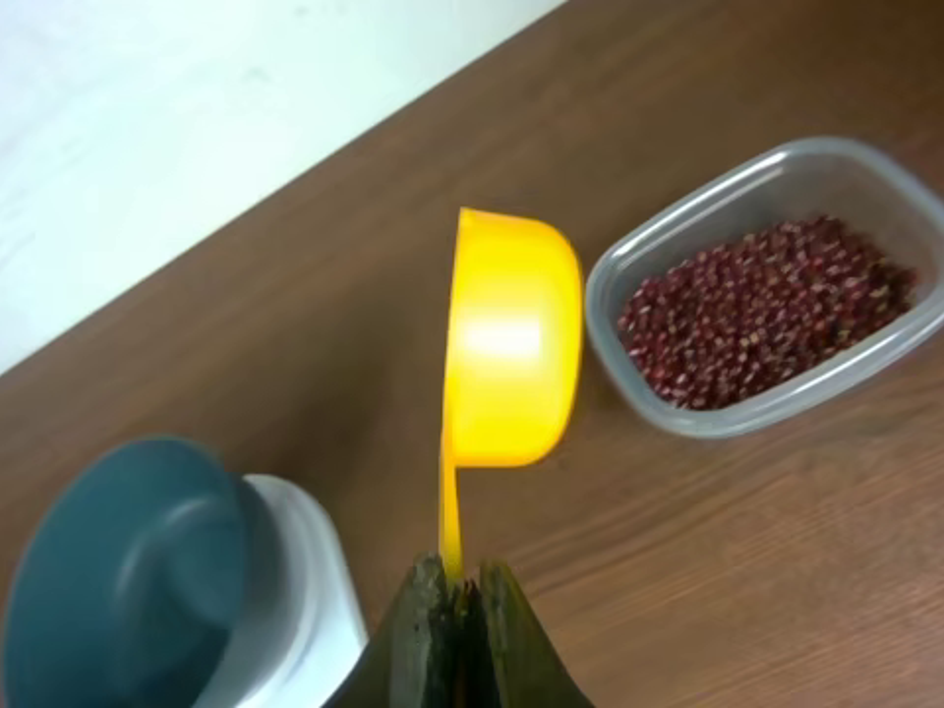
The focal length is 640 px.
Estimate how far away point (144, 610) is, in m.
0.398
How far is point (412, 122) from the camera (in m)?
0.552
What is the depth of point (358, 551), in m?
0.404
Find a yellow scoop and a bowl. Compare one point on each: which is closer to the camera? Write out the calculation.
Yellow scoop: pixel (512, 351), depth ≈ 12.8 cm
Bowl: pixel (823, 176), depth ≈ 32.1 cm
Comparison: 12.8 < 32.1
Answer: yellow scoop
